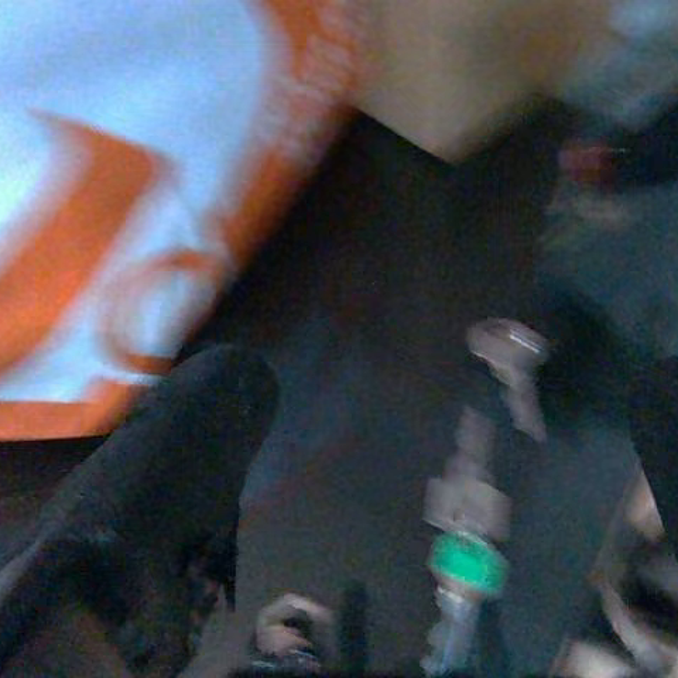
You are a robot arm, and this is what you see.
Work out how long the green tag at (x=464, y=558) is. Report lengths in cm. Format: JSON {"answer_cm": 2.9}
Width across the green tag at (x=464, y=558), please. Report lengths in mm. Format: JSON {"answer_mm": 17}
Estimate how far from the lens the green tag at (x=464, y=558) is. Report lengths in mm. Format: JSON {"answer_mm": 217}
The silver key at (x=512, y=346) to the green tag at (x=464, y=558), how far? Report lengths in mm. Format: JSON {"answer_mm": 97}
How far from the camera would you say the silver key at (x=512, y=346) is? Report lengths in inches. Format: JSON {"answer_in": 10.5}
